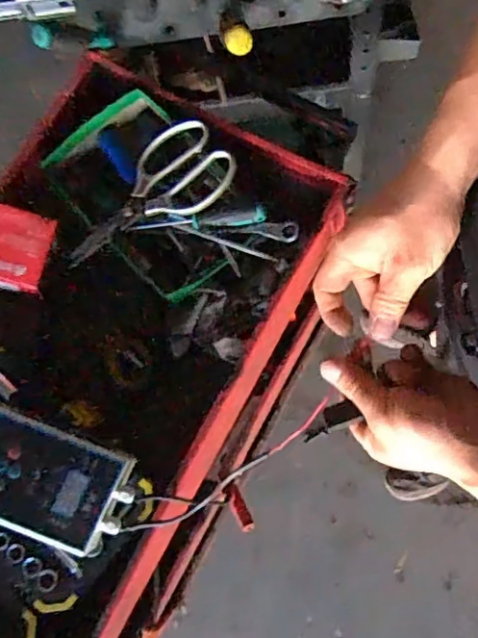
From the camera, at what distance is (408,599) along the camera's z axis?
3.892 ft

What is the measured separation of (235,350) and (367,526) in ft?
2.624

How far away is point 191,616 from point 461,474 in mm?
1020

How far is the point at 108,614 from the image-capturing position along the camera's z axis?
1.913ft

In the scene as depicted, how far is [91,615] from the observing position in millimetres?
582

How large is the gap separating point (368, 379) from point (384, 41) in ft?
2.387

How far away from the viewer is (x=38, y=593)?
0.584 m

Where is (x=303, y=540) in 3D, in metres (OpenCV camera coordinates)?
(0.153, 0.490, 1.233)

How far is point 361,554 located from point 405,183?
1066 mm

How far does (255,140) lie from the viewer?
64.5 centimetres

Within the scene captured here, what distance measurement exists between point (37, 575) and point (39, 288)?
28.6 cm

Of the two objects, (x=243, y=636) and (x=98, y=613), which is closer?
(x=98, y=613)

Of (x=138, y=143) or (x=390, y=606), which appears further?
(x=390, y=606)

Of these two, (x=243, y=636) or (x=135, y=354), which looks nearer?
(x=135, y=354)

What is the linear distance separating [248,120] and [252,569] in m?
0.915

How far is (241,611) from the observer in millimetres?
1210

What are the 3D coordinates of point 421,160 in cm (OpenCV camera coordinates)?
(12.4, -10.6, 35.7)

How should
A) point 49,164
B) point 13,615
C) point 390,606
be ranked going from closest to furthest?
point 13,615 → point 49,164 → point 390,606

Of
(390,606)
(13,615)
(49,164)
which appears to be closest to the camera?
(13,615)

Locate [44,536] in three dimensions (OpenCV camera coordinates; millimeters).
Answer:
(-167, 197, 547)

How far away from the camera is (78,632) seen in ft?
1.903

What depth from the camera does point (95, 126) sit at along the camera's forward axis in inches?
26.35

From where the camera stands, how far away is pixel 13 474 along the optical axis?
0.561 m
